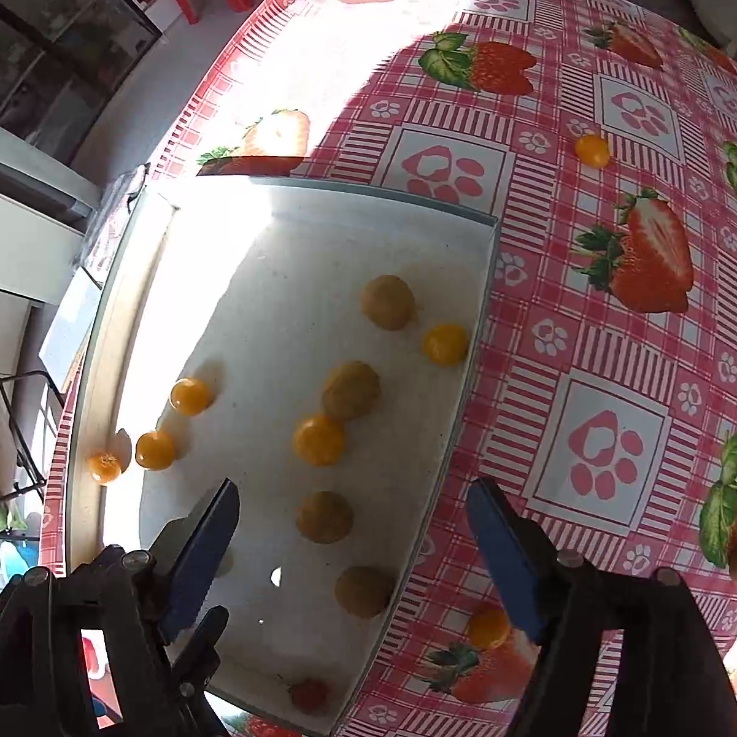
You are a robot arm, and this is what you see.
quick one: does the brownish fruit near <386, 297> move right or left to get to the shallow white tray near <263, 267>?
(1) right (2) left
2
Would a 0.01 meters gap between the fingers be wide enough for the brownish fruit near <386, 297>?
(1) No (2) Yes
1
